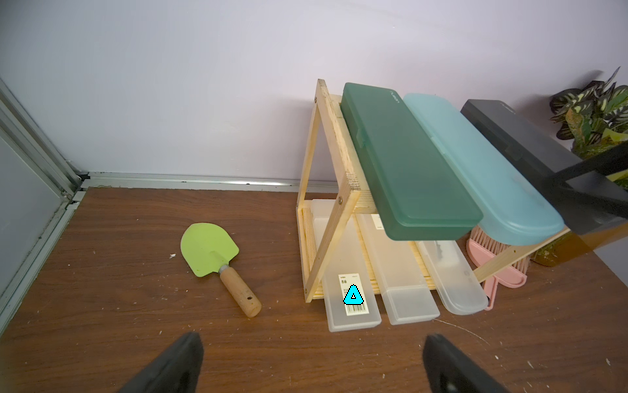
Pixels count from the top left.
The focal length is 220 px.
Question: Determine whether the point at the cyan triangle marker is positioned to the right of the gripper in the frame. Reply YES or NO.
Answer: YES

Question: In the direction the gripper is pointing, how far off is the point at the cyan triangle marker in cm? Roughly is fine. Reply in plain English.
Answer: Something like 16 cm.

